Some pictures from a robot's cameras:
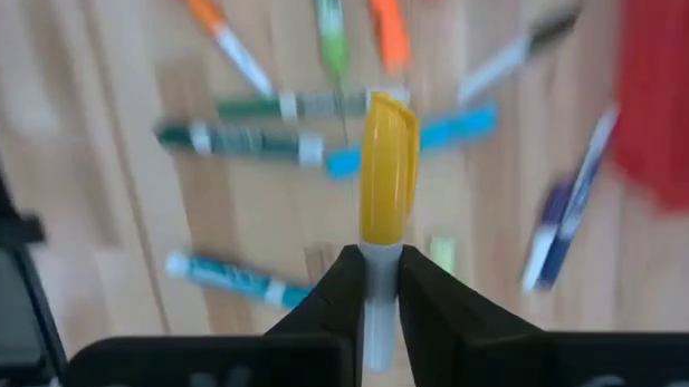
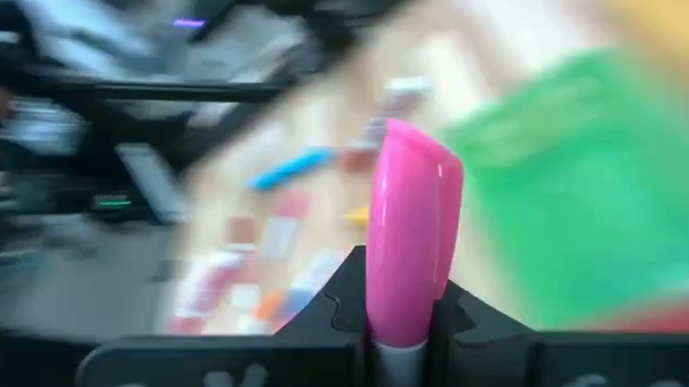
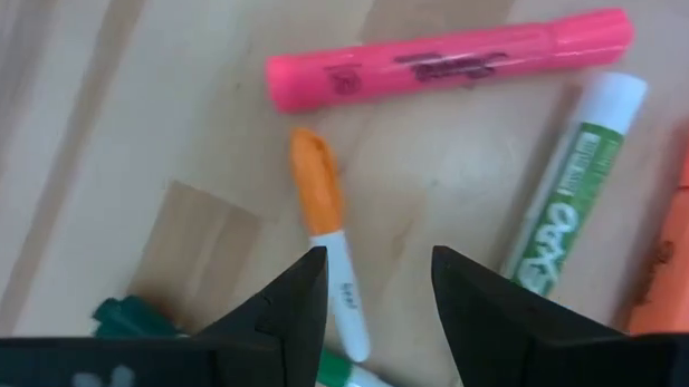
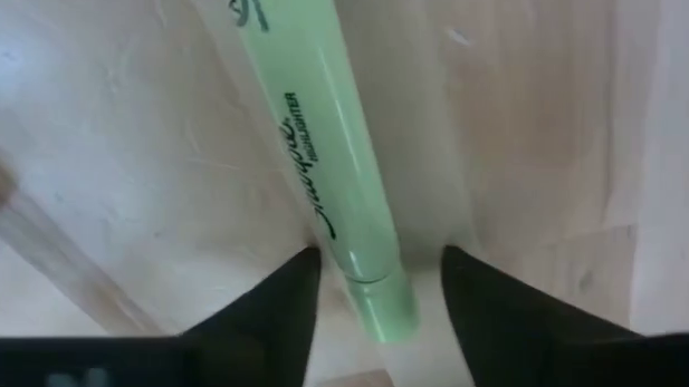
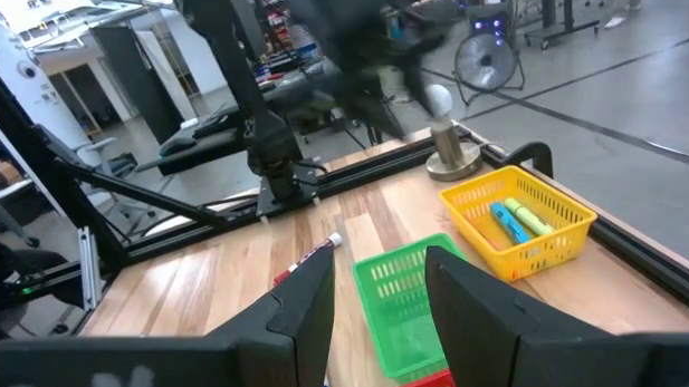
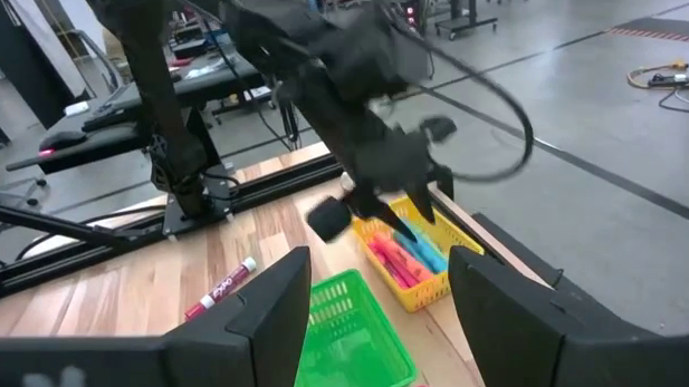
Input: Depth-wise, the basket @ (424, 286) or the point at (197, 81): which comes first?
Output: basket @ (424, 286)
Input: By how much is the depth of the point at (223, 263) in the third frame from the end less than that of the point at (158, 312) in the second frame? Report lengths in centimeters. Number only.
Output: 41.7
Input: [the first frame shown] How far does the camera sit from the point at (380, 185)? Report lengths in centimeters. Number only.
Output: 9.0
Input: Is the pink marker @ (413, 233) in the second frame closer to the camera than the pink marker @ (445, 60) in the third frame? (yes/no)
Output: yes
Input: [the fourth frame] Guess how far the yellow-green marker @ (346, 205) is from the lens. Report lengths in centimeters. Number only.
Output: 7.5
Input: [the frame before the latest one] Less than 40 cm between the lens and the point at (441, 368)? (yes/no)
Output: yes
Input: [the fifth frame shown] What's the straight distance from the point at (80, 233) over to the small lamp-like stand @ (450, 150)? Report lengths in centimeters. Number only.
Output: 67.9
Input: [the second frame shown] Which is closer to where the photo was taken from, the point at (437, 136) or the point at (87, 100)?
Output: point at (437, 136)
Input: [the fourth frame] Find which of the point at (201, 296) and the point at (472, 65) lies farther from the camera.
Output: point at (201, 296)
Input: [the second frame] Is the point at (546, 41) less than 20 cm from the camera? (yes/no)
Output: no
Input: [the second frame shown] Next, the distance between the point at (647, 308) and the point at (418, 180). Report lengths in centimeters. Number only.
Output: 16.0
